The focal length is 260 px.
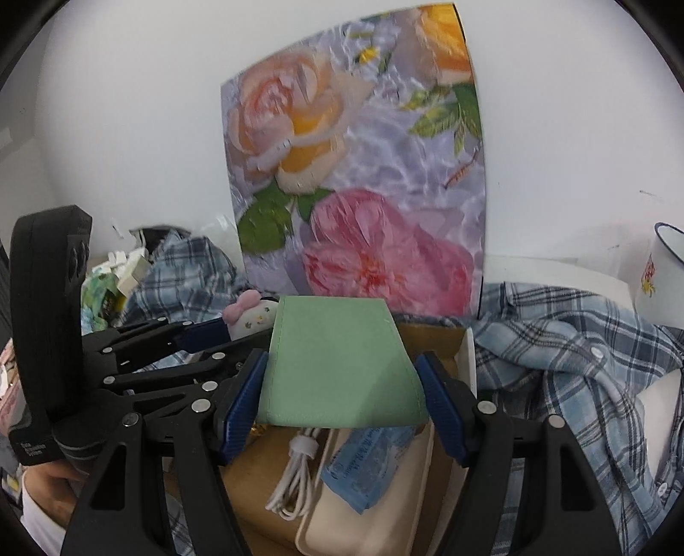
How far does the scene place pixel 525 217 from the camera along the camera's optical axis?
25.0 centimetres

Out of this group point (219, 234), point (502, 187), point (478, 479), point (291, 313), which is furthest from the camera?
point (219, 234)

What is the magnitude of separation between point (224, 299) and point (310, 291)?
11.1cm

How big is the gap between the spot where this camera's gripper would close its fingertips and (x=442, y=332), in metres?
0.089

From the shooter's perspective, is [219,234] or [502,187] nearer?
[502,187]

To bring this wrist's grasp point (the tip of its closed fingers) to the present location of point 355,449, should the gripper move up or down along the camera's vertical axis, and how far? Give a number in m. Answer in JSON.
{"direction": "down", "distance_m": 0.057}

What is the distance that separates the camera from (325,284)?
0.289 meters

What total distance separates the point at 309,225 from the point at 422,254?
4.70 inches

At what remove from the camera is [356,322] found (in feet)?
0.466

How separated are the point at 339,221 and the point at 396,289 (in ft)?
0.281

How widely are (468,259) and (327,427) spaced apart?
0.173m

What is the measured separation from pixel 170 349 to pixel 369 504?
0.159 m

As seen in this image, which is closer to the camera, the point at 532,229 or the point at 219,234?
the point at 532,229

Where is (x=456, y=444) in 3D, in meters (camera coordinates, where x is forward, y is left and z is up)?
(0.067, -0.037, -0.050)

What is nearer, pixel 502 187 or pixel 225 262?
pixel 502 187

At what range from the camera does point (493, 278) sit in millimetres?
269

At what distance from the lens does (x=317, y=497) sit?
0.135 meters

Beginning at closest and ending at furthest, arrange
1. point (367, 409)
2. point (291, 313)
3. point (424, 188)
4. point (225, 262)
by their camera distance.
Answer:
point (367, 409) < point (291, 313) < point (424, 188) < point (225, 262)

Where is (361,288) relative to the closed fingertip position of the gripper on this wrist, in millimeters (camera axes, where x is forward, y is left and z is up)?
(138, -20, 34)

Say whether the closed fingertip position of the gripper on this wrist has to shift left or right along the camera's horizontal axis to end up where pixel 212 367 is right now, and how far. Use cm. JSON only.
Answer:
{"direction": "left", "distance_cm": 6.4}

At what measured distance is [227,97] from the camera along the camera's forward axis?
9.97 inches

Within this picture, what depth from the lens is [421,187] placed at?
197 millimetres

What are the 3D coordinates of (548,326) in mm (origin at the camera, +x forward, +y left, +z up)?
(155, -161, -31)

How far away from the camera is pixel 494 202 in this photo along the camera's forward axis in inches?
10.14

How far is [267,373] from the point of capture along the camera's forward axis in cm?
11.0

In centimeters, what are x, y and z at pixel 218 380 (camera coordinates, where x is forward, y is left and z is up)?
(11.4, 6.1, -4.6)

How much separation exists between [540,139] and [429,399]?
28.2cm
